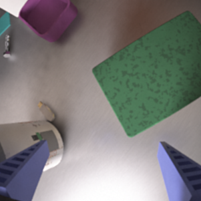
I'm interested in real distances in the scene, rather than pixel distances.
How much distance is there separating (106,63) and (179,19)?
80mm

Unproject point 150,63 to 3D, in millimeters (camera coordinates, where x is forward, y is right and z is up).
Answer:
(128, 42, 31)

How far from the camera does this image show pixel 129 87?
13.4 cm

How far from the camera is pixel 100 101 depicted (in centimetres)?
18.3

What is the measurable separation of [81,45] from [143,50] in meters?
0.092

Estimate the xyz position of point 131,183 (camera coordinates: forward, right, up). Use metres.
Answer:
(0.167, 0.035, -0.097)

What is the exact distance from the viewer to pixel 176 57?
0.120 metres

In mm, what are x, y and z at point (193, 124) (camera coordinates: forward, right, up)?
(146, 97, -26)

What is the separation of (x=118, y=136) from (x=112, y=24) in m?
0.134

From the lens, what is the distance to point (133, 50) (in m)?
0.133

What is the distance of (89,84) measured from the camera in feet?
0.617

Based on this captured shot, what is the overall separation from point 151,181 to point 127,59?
136 millimetres

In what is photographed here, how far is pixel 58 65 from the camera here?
8.06 inches

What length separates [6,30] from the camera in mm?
255

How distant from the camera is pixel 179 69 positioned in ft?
0.390

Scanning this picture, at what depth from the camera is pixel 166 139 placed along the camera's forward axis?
156 millimetres

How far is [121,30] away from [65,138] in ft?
0.493
